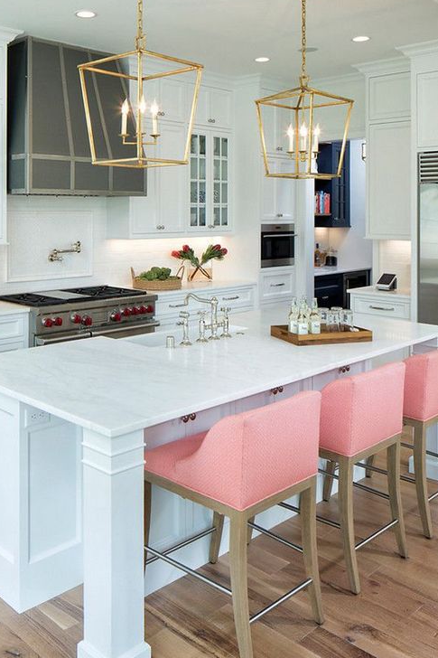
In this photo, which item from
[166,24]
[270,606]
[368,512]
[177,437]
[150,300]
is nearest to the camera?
[270,606]

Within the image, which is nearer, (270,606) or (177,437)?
(270,606)

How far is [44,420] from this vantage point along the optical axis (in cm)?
262

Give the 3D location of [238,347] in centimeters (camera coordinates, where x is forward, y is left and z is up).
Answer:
(334, -10, -9)

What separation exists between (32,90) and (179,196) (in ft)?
5.37

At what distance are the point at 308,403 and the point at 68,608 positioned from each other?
49.3 inches

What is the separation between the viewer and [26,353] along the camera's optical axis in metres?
3.11

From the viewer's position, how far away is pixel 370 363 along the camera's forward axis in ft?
13.6

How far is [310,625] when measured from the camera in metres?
2.59

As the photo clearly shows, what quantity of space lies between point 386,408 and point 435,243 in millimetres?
2808

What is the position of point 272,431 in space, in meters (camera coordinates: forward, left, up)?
(2.33, -0.18, -0.35)

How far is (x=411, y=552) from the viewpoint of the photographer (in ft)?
10.4

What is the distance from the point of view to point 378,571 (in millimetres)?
2990

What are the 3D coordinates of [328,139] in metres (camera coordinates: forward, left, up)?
(6.60, -1.03, 1.79)

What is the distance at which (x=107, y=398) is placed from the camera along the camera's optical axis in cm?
240

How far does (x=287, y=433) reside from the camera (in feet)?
7.87

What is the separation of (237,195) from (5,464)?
4.48 m

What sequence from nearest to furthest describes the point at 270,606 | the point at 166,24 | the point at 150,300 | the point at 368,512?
the point at 270,606 < the point at 368,512 < the point at 166,24 < the point at 150,300

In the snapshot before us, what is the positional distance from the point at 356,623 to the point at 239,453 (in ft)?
3.02

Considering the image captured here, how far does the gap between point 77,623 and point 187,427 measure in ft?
2.85

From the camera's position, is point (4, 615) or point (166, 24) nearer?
point (4, 615)

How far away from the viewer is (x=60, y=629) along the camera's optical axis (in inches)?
100

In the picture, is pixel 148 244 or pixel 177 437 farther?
pixel 148 244
